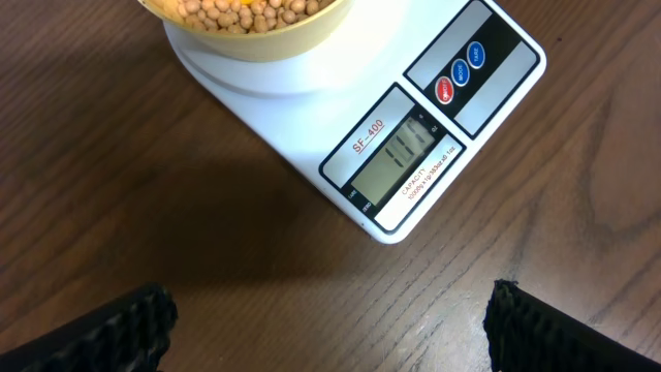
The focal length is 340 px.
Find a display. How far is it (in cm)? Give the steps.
Position in the image: (411, 140)
Opposite edges: (363, 194), (423, 126)
Size in pixels = sqrt((423 - 363)^2 + (194 - 126)^2) = 91 px
Physical size ≈ 5.2 cm
Depth = focal length * physical size / size in pixels = 340 * 5.2 / 91 = 19.4 cm
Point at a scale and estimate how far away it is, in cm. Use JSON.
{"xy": [379, 109], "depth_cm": 18.7}
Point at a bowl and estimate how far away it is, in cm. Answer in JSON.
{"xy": [274, 45], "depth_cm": 15.1}
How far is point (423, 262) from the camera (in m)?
0.194
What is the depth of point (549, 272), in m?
0.193
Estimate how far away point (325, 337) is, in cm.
18.8
